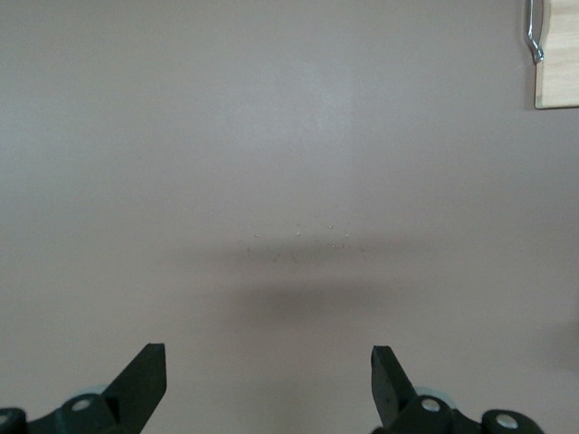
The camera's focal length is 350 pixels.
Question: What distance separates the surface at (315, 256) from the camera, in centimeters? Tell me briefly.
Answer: It's 53.1 cm away.

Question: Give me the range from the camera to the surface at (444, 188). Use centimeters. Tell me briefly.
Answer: I'd estimate 50.5 cm.

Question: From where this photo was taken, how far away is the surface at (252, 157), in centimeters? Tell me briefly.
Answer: Looks like 51.3 cm.

